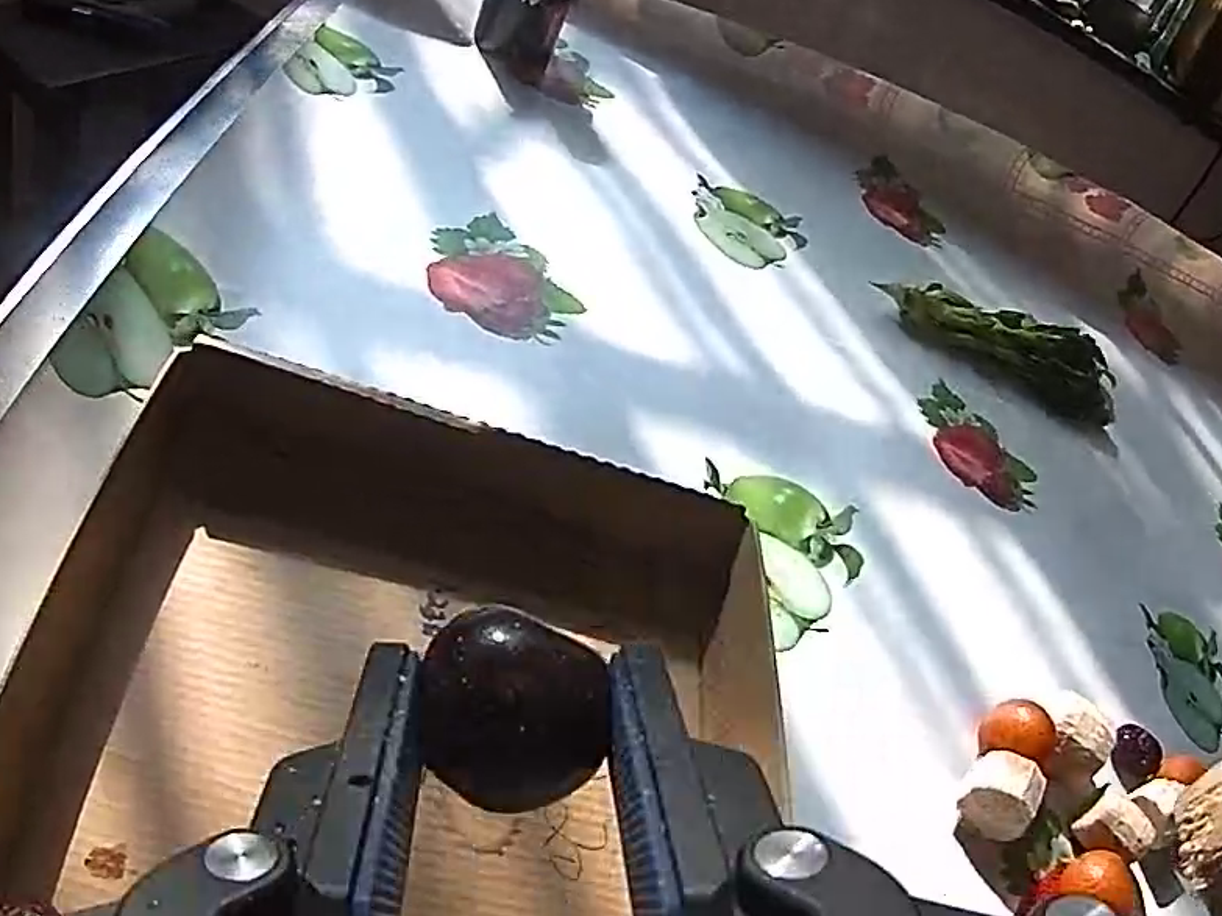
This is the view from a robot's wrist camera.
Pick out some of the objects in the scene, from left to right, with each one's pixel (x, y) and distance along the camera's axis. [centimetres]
- orange cherry tomato: [1026, 729]; 30.7 cm
- green vegetable bundle: [1062, 365]; 52.5 cm

